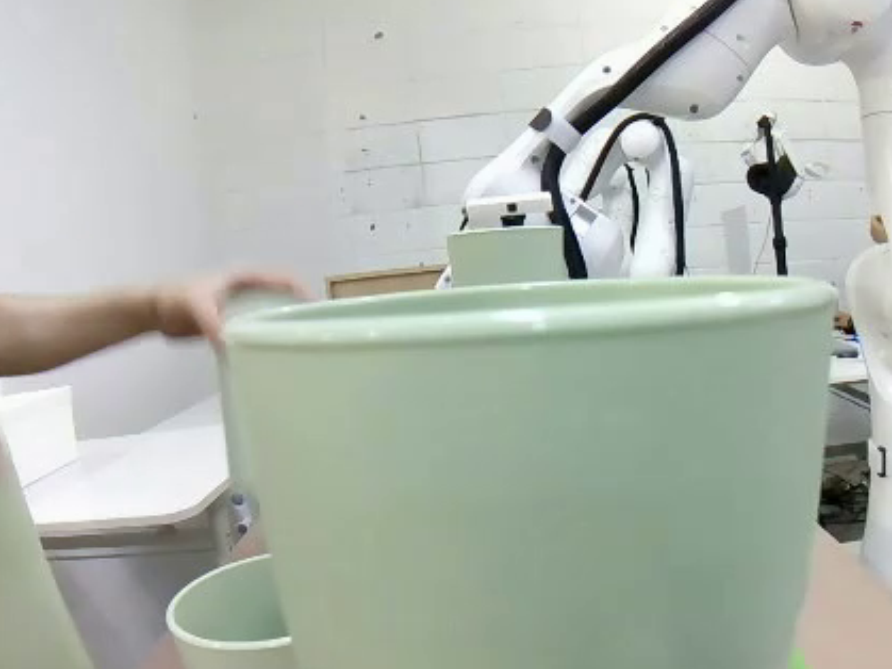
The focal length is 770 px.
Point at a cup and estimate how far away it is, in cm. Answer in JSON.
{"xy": [537, 493], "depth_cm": 7.1}
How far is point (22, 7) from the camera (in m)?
1.68
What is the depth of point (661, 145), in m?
1.78
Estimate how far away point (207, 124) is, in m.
3.33
